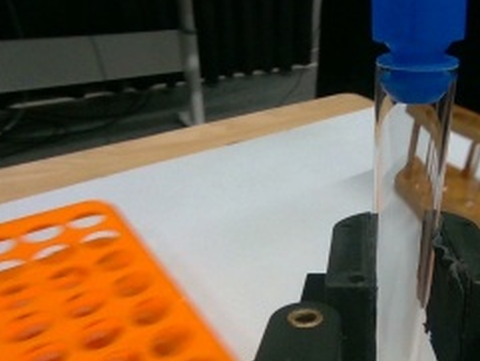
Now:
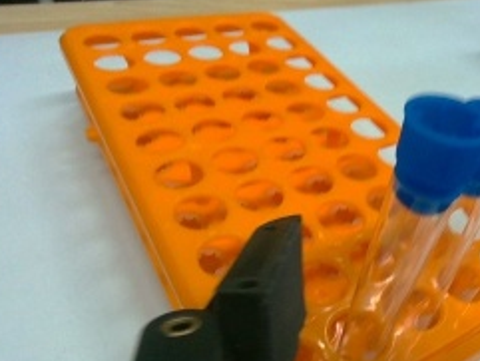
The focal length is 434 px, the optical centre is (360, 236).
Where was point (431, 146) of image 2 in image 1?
moved
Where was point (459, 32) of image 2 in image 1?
[335, 156]
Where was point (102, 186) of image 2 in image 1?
out of view
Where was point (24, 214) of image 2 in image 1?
out of view
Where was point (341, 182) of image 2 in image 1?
out of view
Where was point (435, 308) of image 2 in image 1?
out of view
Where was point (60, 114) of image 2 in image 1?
out of view
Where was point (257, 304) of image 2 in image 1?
on the gripper
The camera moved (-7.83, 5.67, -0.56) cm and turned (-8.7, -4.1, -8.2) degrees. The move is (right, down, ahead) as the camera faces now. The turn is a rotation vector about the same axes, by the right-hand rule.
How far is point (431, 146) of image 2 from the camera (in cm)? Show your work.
Same point in image 1: it moved, so can't triangulate
Depth ≈ 7.4 cm
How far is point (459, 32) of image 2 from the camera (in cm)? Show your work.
Same point in image 1: (335, 156)
Lens distortion: small
With the camera's turn undone = (335, 156) rotated by (8.7, 4.1, 8.2) degrees = (383, 85)
Disparity in x = 383 - 459 = -76 px
Pixels from centre = 383 - 360 = 23 px
Depth = (focal length · move right - pixels from centre · move ahead) / disparity = (434 · (-7.83) - 23 · (-0.56)) / (-76) = (-3398.22 - (-12.88)) / (-76) = -3385.34 / (-76) = 44.5 cm
